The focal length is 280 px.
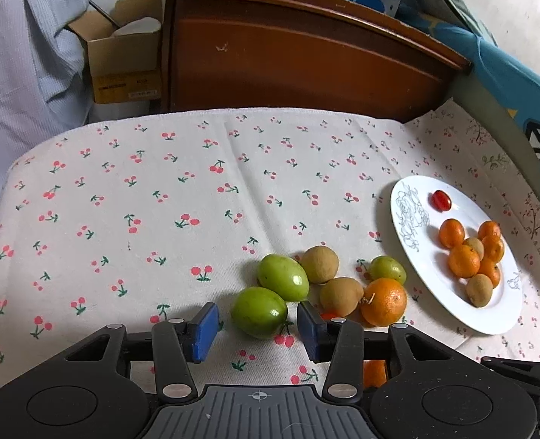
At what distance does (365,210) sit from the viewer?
10.17 inches

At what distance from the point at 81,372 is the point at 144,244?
0.135m

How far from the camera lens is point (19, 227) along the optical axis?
0.524 ft

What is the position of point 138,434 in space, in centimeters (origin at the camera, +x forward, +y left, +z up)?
(4.0, 2.7, -4.3)

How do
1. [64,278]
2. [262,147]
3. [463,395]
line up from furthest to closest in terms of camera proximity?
[262,147]
[64,278]
[463,395]

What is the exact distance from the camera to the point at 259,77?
342 millimetres

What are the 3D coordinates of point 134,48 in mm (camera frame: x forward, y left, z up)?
(360, 215, 283)

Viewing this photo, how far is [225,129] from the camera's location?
28.7 cm

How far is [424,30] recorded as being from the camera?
1.372ft

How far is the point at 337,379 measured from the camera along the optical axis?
63mm

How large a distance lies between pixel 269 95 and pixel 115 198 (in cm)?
25.7

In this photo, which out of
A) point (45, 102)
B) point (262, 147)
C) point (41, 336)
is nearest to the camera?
point (41, 336)

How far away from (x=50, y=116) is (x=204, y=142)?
1.041 feet

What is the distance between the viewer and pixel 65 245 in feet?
0.540

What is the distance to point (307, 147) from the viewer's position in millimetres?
299

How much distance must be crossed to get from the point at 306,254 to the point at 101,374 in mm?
153

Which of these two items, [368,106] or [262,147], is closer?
[262,147]

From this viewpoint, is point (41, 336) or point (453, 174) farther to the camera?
point (453, 174)

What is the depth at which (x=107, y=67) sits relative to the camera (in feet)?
1.210

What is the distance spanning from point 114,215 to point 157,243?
45 millimetres

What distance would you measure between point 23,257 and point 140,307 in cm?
10.6

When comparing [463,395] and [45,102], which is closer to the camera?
[463,395]

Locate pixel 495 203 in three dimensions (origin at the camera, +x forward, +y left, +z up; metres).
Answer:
(0.320, -0.334, 0.032)
